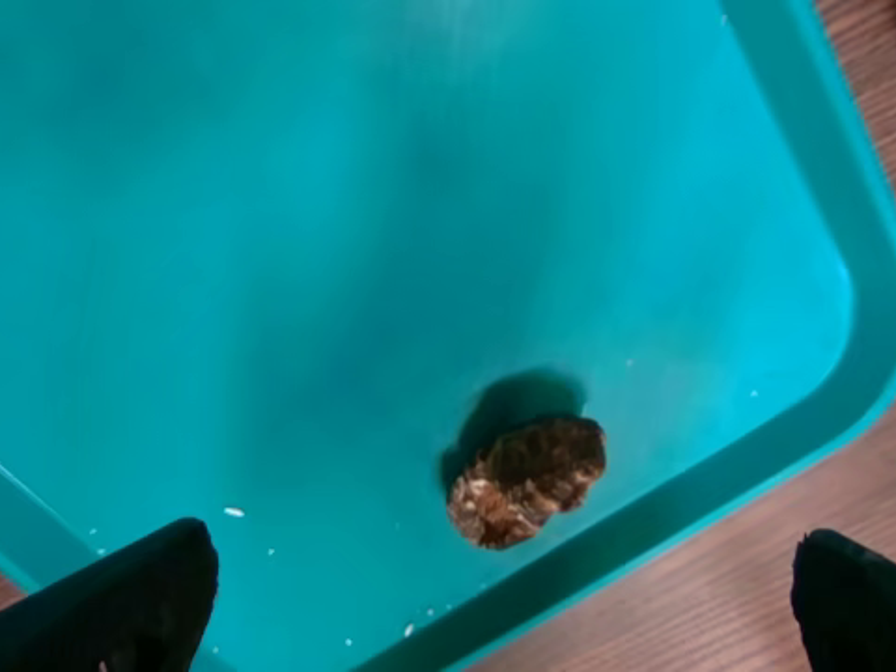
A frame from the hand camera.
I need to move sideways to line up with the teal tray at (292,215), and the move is 65 millimetres to the left.
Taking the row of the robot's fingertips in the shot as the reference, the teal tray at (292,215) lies above it.
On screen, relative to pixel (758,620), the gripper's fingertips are higher.
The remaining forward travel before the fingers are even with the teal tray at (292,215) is 109 millimetres.
